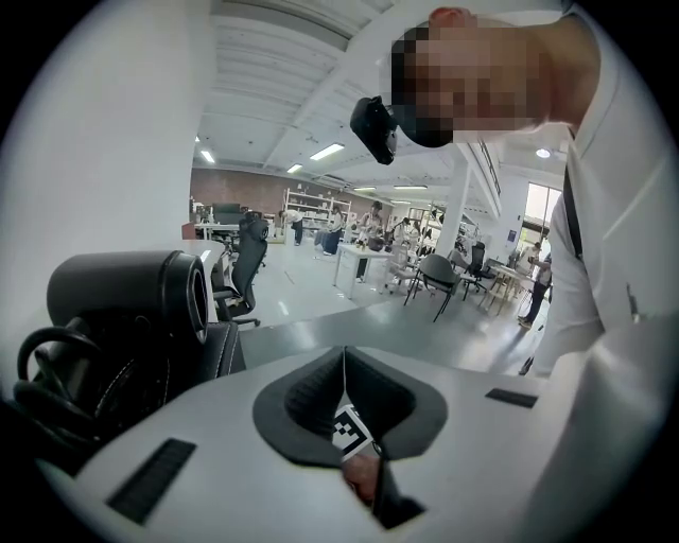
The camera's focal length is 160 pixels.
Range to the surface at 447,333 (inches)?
59.9

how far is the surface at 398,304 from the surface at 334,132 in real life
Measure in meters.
3.258

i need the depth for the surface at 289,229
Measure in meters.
5.038

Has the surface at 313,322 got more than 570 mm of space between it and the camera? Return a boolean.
true

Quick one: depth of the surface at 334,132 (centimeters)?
249.6

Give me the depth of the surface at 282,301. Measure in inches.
82.1

